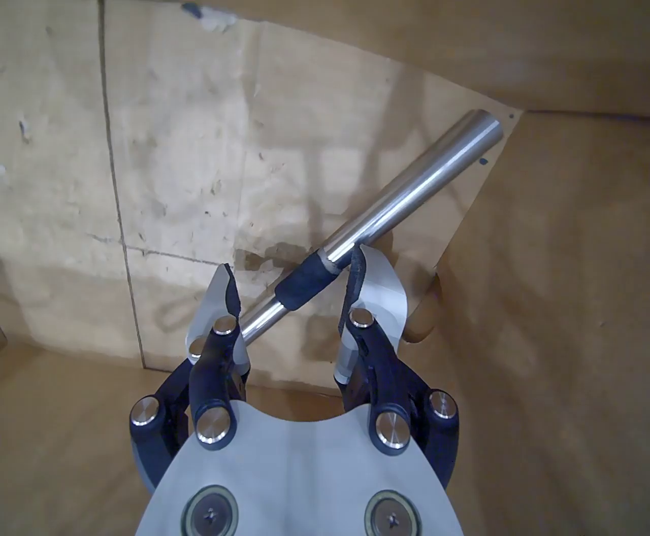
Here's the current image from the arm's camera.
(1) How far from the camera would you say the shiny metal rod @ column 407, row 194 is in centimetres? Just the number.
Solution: 13.3
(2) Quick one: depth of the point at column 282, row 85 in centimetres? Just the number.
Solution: 11.8
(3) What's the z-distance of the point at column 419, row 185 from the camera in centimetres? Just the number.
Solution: 13.1
